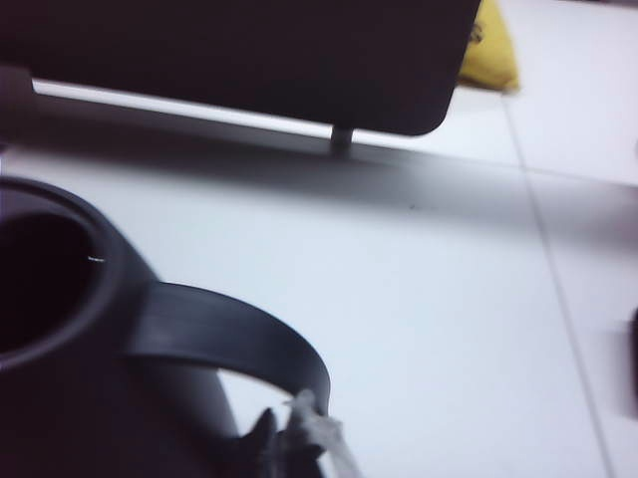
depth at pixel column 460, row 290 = 366 mm
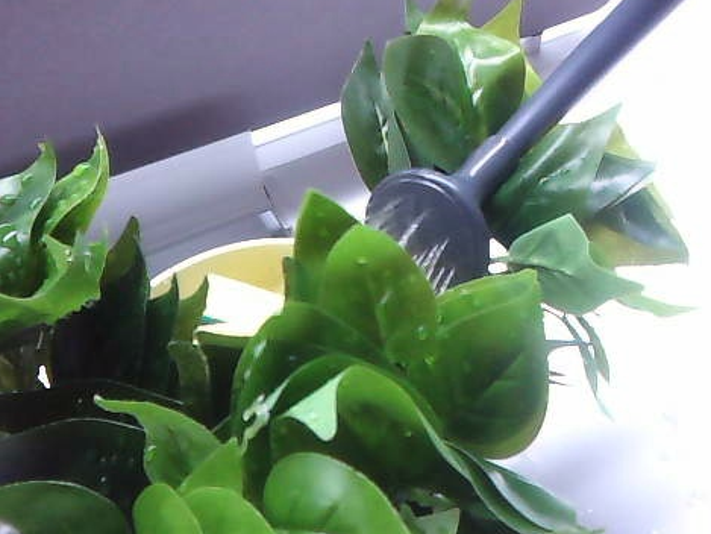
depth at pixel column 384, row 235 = 168 mm
